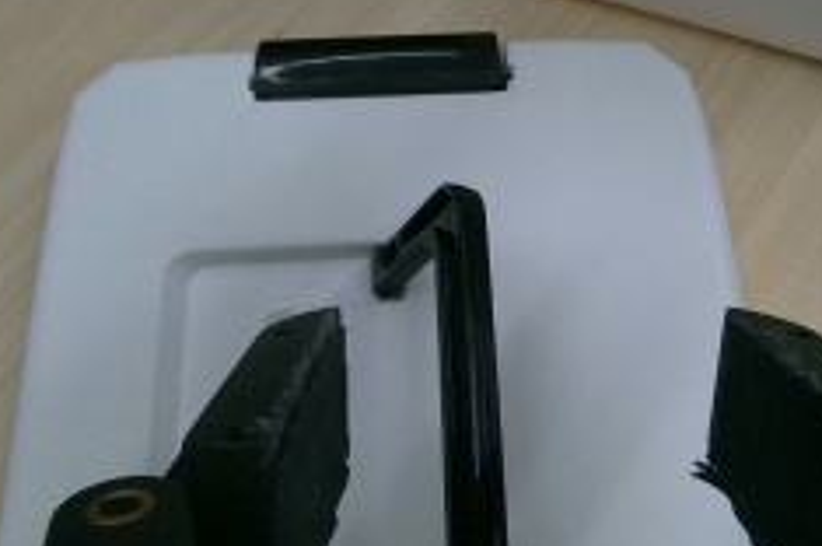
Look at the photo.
(1) How wide does the black clip at column 379, row 64 measure?
Solution: roughly 0.6 inches
(2) In the real world, how long is the black clip at column 379, row 64?
Solution: 2.7 inches, roughly.
(3) Okay, the black clip at column 379, row 64 versus the black handle at column 470, row 460: which one's closer to the camera?
Solution: The black handle is closer.
